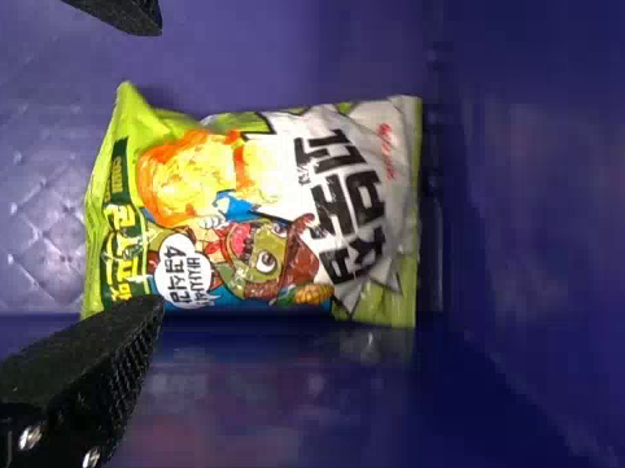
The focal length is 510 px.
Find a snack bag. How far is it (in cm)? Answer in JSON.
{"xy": [280, 210], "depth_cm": 34.4}
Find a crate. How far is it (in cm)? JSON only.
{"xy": [591, 340], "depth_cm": 21.1}
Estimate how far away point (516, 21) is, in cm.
28.1
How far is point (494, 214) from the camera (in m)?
0.306
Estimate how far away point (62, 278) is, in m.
0.375
